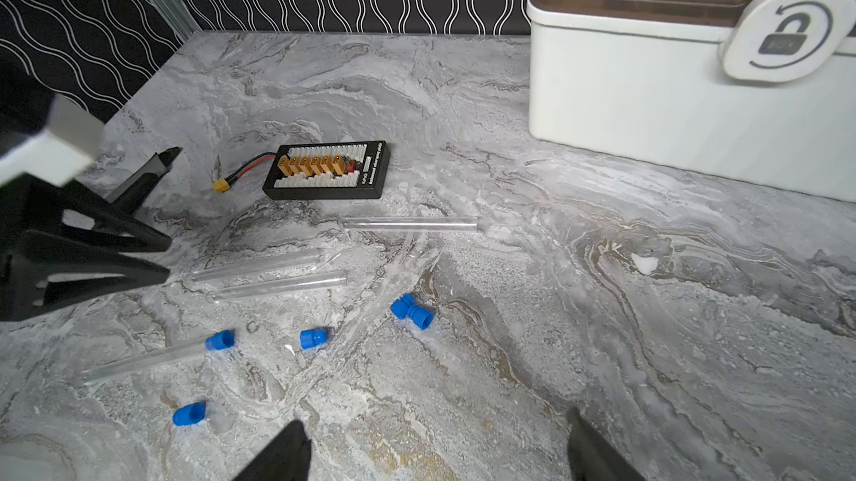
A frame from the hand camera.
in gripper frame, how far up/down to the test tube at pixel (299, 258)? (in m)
down 0.065 m
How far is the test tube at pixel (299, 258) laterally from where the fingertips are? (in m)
left 0.157 m
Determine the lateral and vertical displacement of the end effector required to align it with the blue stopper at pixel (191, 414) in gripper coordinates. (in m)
left 0.218 m and down 0.147 m
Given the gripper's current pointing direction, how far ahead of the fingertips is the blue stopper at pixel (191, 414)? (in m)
0.127 m
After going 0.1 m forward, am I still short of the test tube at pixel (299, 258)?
yes
